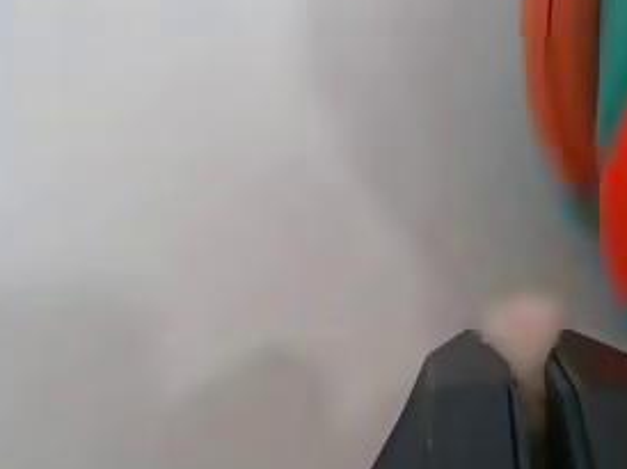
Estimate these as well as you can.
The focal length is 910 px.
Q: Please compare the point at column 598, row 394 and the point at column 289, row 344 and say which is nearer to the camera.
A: The point at column 598, row 394.
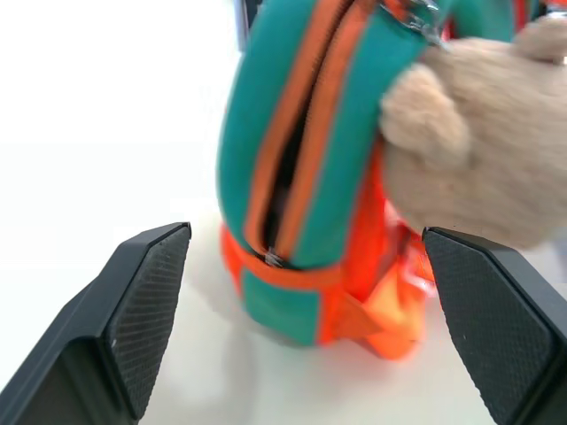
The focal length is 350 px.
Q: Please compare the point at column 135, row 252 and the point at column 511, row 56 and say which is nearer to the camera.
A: The point at column 135, row 252.
